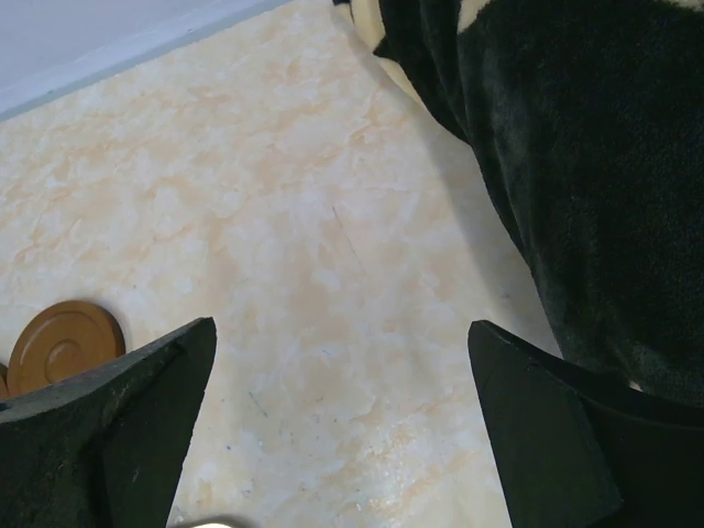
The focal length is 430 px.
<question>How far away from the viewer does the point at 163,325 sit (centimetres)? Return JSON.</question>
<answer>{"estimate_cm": 36}</answer>
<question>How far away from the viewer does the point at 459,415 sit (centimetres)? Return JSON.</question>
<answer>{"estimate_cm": 30}</answer>
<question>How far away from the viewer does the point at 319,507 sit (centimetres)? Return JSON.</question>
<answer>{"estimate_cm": 30}</answer>
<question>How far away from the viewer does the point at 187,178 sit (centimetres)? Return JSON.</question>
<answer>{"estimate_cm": 40}</answer>
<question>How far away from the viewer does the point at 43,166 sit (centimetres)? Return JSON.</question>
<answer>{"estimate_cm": 45}</answer>
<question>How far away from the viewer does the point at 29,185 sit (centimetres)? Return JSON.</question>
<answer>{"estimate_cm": 44}</answer>
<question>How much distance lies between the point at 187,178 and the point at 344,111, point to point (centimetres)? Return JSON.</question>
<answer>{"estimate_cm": 16}</answer>
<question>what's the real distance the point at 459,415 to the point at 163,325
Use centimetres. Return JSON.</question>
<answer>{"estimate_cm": 25}</answer>
